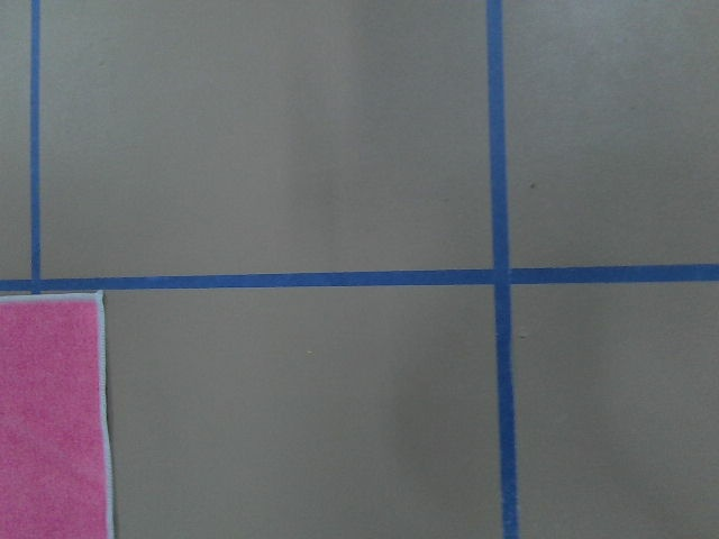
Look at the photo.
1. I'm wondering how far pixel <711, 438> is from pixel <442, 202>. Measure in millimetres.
They're about 211 millimetres apart.
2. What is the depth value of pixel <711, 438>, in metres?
About 0.297 metres.
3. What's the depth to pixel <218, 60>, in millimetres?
407 millimetres.
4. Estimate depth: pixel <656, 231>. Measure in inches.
Depth: 12.2 inches.
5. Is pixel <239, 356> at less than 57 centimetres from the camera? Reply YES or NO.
YES.
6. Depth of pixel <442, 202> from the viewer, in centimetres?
34.9 centimetres, roughly.
